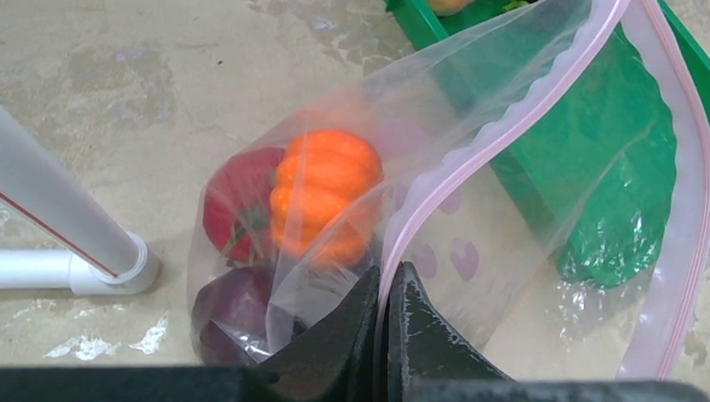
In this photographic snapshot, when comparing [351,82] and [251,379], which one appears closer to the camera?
[251,379]

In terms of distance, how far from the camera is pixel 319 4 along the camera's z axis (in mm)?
491

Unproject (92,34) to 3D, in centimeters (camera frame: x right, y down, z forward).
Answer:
(-21.1, -13.5, 44.9)

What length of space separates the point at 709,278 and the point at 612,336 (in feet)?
0.395

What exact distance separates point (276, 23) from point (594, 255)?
1.121 feet

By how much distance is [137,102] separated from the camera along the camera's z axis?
1.420 ft

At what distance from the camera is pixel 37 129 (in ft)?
1.363

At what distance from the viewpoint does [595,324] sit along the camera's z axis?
0.414 m

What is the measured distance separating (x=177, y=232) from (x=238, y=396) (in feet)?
1.268

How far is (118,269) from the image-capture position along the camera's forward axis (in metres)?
0.328

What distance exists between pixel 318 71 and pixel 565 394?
453 mm

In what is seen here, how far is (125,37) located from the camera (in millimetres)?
453

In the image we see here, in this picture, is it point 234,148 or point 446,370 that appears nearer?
point 446,370

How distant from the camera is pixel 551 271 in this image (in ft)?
1.398

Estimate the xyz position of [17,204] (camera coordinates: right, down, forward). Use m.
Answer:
(-0.126, 0.001, 0.214)

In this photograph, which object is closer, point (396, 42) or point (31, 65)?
point (31, 65)

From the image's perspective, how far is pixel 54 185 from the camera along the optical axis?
0.227 m

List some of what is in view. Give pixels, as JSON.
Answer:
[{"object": "bag", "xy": [481, 240]}, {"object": "orange pumpkin", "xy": [324, 191]}]
